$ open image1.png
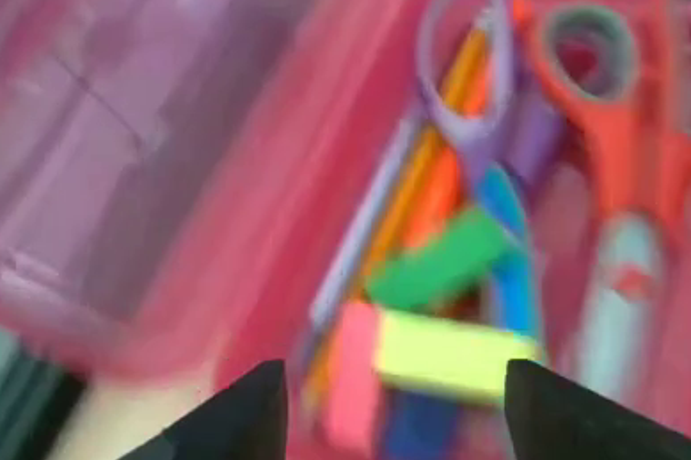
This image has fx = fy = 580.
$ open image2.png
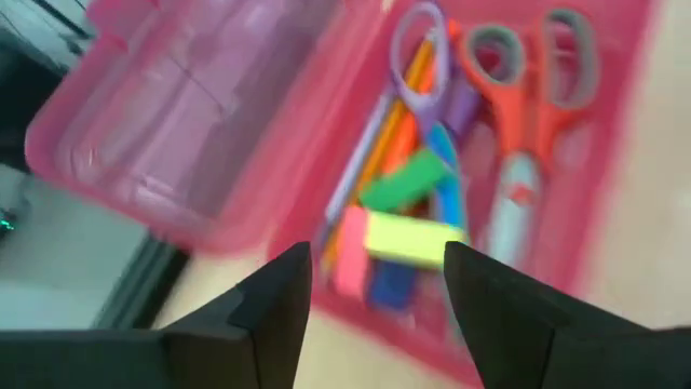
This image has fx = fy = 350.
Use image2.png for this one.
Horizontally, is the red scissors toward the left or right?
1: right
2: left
1
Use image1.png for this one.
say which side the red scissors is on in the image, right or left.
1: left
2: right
2
